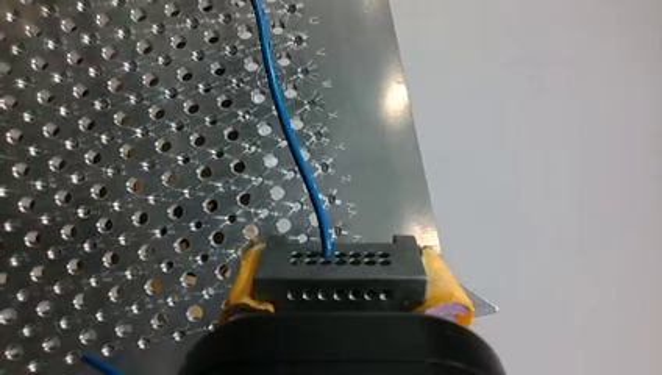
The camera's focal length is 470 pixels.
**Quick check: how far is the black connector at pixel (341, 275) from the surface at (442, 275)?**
~2.9 centimetres

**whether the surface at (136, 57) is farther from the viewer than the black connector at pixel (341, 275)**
yes

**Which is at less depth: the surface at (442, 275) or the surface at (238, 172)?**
the surface at (442, 275)

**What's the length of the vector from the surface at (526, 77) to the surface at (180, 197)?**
~23.2 centimetres

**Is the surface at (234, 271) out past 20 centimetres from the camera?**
yes

